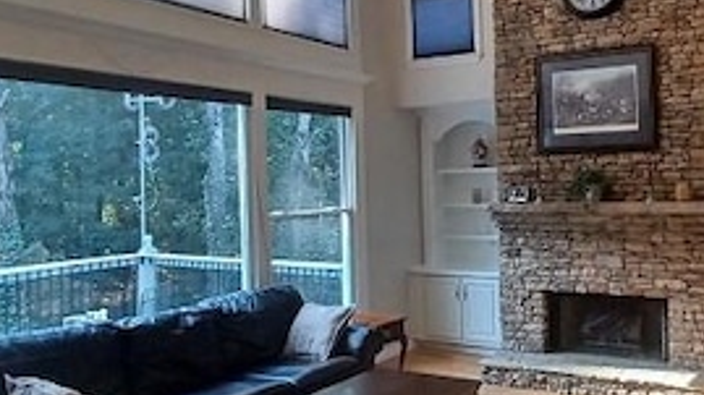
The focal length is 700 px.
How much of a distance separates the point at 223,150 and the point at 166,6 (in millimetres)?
1138

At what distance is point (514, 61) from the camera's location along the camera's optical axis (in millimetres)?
5955

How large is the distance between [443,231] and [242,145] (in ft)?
8.28

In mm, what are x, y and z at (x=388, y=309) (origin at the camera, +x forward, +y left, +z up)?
(6826, -406, -1072)

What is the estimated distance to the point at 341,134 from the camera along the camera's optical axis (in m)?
6.47

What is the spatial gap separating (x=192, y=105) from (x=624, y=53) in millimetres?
3331

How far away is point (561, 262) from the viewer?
18.9ft

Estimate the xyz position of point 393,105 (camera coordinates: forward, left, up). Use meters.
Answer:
(6.89, -0.46, 0.91)

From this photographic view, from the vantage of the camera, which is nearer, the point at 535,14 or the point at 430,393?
the point at 430,393

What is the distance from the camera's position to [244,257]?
5549 mm

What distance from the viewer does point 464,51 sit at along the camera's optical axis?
644cm

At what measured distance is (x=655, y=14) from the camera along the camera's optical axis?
203 inches

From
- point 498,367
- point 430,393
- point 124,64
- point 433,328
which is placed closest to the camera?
point 430,393

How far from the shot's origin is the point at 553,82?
572 centimetres

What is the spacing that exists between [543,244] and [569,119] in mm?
1110

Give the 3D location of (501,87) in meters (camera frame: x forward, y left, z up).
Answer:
(6.05, -1.35, 0.98)

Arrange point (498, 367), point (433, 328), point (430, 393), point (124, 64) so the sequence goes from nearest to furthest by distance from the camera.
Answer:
point (430, 393)
point (124, 64)
point (498, 367)
point (433, 328)

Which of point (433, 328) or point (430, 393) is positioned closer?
point (430, 393)

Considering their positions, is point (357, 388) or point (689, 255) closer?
point (357, 388)

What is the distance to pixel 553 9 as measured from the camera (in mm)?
5713

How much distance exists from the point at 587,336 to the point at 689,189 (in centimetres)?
161

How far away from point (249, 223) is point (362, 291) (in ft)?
4.81

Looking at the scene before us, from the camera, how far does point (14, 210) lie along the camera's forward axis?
14.0ft
